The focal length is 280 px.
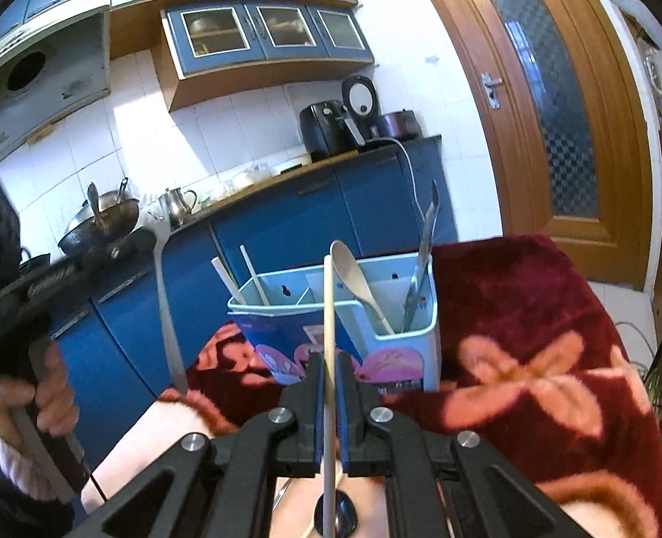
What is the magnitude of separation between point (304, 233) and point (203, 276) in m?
0.349

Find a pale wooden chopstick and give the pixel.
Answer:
(328, 328)

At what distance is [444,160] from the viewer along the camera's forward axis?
4.546ft

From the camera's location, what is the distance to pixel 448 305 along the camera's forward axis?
0.328m

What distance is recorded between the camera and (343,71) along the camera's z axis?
1.358 m

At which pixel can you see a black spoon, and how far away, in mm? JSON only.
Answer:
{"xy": [347, 520], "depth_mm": 128}

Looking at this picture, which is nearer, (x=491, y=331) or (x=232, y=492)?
(x=232, y=492)

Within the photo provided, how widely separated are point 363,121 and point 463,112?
20.94 inches

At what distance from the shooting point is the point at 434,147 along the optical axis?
4.399 feet

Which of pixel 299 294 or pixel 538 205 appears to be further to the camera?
pixel 538 205

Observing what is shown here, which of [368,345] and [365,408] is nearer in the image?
[365,408]

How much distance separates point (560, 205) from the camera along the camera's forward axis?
0.983 m

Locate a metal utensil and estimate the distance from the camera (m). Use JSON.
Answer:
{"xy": [423, 264], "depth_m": 0.218}

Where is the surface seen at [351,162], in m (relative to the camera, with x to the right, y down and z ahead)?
(0.078, -0.394, 0.993)

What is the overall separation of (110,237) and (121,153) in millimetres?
514

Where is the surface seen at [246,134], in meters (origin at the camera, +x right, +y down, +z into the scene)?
(-0.405, -0.664, 1.231)

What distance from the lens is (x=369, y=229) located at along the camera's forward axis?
1081mm

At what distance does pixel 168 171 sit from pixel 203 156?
0.178 metres

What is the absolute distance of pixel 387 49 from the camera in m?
1.216

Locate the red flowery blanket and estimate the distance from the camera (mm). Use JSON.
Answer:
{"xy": [534, 338], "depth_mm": 228}

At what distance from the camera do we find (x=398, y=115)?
1.231 metres

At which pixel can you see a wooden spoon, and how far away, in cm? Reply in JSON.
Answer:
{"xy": [356, 282], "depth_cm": 24.2}
